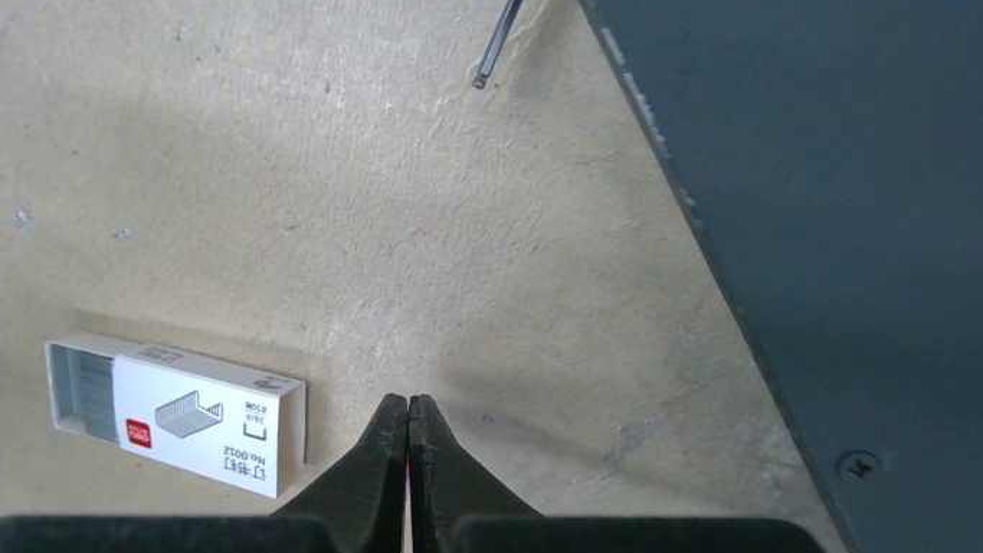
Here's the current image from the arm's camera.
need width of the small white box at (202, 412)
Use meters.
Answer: 0.033 m
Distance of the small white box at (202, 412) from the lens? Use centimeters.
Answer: 17.0 cm
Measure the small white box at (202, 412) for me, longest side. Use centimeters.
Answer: 7.9 cm
